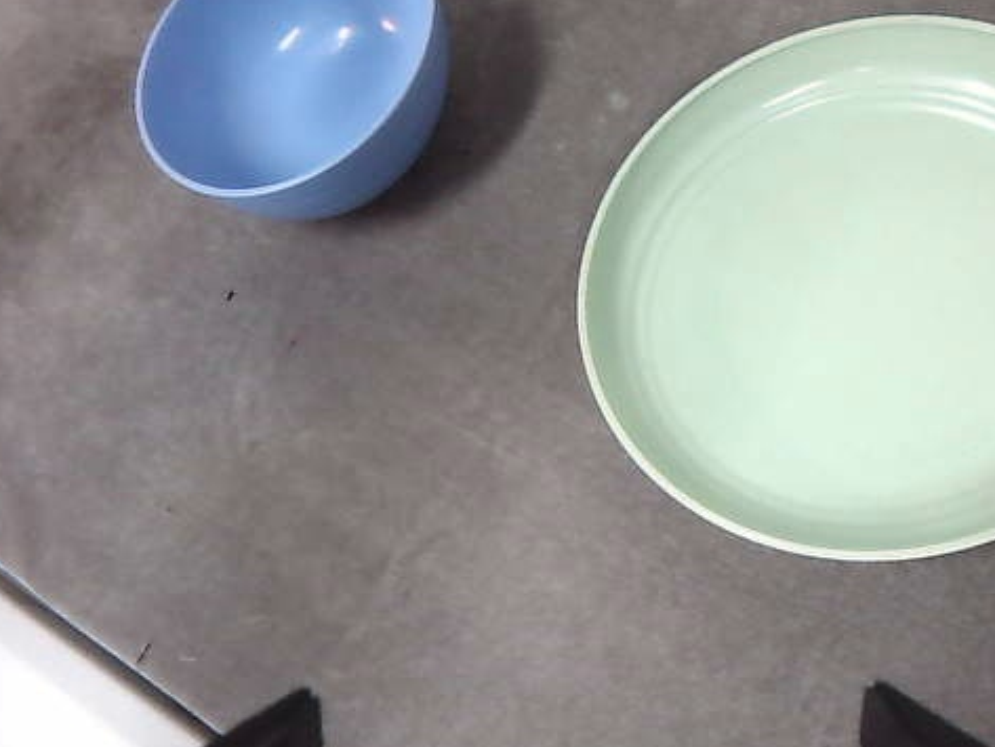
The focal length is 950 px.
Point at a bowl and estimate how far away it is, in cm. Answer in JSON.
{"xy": [293, 93], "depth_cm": 43.7}
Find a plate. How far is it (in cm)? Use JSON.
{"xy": [890, 283], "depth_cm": 34.1}
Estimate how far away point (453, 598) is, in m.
0.352
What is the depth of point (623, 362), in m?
0.348
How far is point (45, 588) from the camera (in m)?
0.401
